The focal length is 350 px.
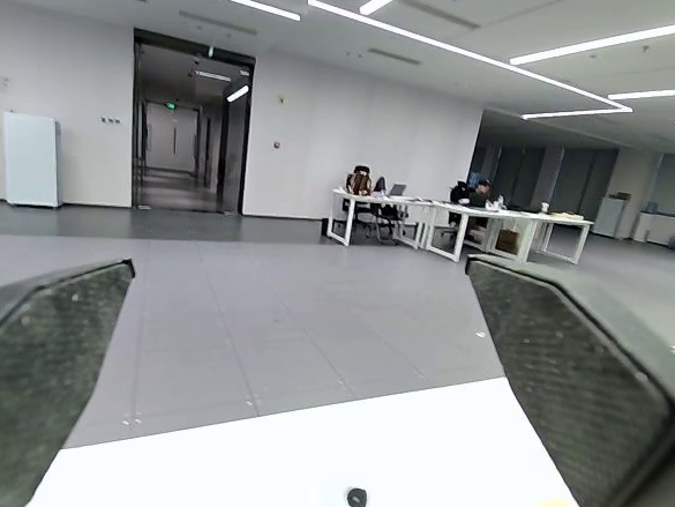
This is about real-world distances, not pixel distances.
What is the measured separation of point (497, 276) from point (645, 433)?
4.0 cm

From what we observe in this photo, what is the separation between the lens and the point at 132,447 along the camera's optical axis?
0.39 m

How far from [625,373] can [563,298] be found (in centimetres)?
1.5

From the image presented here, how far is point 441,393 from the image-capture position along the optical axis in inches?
23.62

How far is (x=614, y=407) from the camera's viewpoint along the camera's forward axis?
0.180ft

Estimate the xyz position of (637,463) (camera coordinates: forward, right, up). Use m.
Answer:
(0.051, 0.043, -0.030)

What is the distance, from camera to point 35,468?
5.7 cm

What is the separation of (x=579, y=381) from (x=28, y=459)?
0.09 meters

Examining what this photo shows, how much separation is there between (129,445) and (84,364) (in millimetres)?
416

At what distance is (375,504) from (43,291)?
42.5 cm

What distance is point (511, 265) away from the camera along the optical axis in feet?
0.27

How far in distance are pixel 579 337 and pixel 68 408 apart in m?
0.10

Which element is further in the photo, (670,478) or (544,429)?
(544,429)

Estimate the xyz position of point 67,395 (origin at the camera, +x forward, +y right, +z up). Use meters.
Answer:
(0.068, -0.055, -0.029)

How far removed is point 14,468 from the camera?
52 millimetres

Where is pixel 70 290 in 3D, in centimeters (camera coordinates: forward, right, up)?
(7.0, -5.5, -0.8)

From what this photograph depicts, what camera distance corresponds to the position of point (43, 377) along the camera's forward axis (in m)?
0.06

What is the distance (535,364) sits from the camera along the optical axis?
0.07m

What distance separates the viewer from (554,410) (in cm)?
6.8
